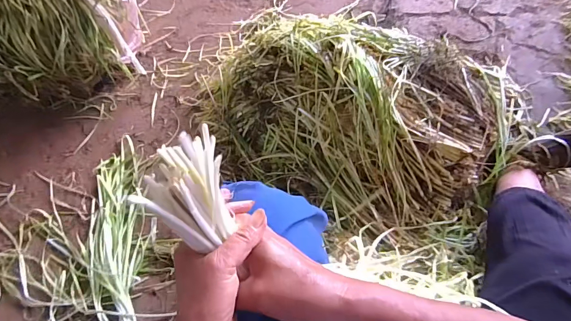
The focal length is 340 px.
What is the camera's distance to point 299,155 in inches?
32.73

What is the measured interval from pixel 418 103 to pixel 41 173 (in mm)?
1055

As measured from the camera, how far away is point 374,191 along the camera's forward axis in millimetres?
774

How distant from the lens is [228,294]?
0.944 ft

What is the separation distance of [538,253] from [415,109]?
0.359 m

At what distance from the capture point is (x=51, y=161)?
1.021m

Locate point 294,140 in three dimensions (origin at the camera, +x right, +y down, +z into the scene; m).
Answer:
(0.023, -0.048, 0.830)

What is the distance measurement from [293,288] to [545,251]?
471mm

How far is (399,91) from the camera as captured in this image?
764 millimetres

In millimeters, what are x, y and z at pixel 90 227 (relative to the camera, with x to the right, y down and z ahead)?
(-504, 172, 890)

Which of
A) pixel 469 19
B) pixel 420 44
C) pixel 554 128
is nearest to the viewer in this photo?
pixel 420 44

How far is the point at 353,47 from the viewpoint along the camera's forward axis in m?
0.773

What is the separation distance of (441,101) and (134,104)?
921mm

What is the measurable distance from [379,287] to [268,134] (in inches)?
24.98

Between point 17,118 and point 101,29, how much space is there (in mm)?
449

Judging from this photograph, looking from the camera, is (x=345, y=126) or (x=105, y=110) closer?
(x=345, y=126)

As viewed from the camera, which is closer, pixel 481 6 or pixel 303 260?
pixel 303 260

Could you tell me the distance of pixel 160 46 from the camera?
127.6 centimetres

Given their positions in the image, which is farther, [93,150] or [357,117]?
[93,150]

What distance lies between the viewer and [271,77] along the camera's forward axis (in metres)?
0.876

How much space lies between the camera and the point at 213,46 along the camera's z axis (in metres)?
1.250

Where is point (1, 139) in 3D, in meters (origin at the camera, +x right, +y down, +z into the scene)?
(-0.893, -0.066, 1.086)

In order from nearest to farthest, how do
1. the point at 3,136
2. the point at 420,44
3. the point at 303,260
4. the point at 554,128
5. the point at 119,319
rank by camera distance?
the point at 303,260 < the point at 119,319 < the point at 420,44 < the point at 554,128 < the point at 3,136
